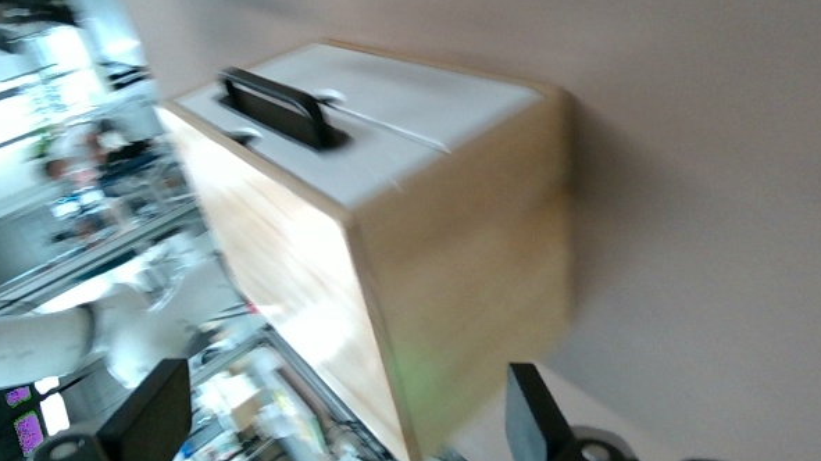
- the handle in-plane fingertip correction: 6.7 centimetres left / 8.3 centimetres up
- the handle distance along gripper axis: 26.0 centimetres
